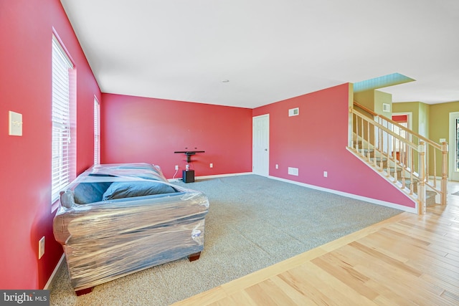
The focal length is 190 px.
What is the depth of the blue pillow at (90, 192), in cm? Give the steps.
Edges: (73, 190), (106, 189)
Real size ≈ 31.3 cm
Apparent size = √((106 - 73)² + (190 - 189)²) = 33 px
Depth = focal length × real size / apparent size = 190 × 31.3 / 33 = 180.2 cm
